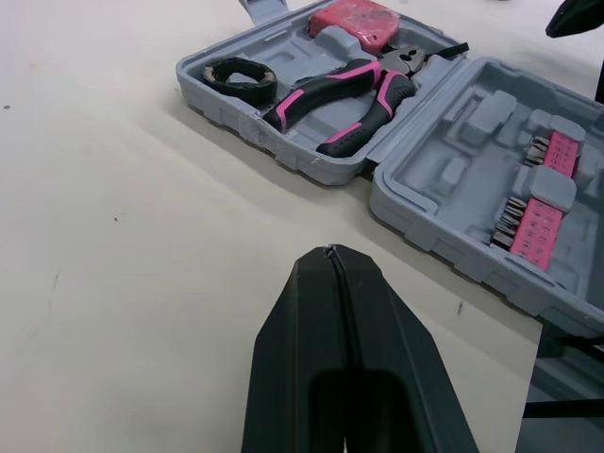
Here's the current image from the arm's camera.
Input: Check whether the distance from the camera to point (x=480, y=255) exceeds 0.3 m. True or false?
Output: false
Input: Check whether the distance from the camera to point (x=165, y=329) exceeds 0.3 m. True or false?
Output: false
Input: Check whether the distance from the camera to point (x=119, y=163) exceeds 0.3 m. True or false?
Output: false
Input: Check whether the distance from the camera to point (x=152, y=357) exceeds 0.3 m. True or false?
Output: false
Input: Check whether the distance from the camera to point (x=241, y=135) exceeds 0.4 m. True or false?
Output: false
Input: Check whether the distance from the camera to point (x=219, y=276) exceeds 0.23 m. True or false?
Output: false
